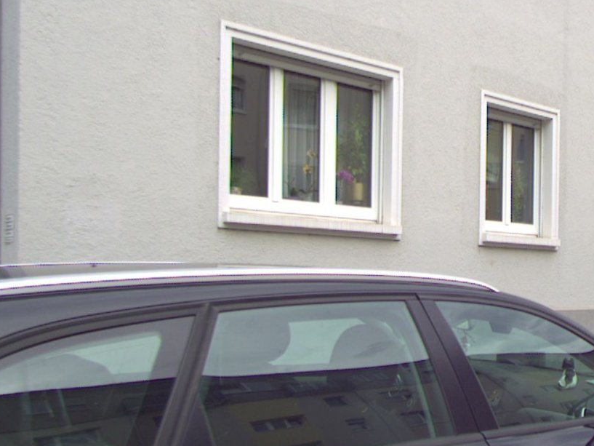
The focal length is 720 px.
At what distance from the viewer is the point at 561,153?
325 inches

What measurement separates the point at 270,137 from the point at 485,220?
2706 millimetres

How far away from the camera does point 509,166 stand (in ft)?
26.5

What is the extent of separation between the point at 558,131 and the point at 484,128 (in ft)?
3.91

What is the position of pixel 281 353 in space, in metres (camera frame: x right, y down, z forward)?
(-0.05, 0.48, 2.81)

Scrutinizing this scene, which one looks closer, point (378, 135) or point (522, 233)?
point (378, 135)

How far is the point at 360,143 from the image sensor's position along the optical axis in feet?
23.8

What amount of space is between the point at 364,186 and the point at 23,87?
128 inches

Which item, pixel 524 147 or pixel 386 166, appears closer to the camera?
pixel 386 166

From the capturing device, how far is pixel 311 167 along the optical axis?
7284 mm

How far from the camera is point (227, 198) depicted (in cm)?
634

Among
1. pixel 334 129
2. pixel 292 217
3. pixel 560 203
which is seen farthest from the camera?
pixel 560 203

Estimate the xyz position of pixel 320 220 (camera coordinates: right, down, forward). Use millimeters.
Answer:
(226, -17, 6480)

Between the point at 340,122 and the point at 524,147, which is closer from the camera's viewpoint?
the point at 340,122

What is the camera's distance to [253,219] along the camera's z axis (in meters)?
6.17

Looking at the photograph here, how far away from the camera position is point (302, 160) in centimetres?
718

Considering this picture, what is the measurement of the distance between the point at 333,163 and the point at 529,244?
8.55 ft

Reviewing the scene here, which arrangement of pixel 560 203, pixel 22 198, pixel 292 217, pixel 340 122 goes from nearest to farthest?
pixel 22 198 → pixel 292 217 → pixel 340 122 → pixel 560 203

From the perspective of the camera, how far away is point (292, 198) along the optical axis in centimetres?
665

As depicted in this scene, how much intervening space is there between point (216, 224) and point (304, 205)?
3.17ft

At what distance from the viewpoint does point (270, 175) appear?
6609 mm

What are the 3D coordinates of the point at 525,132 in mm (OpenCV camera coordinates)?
(2832, -1116, 8751)

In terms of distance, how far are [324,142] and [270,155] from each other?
58 centimetres
